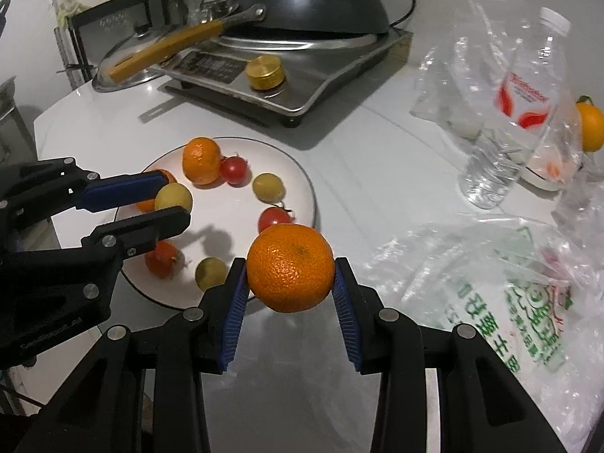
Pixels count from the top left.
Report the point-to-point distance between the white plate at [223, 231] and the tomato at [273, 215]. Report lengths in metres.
0.050m

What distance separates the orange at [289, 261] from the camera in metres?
0.100m

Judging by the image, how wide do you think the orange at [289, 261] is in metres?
0.036m

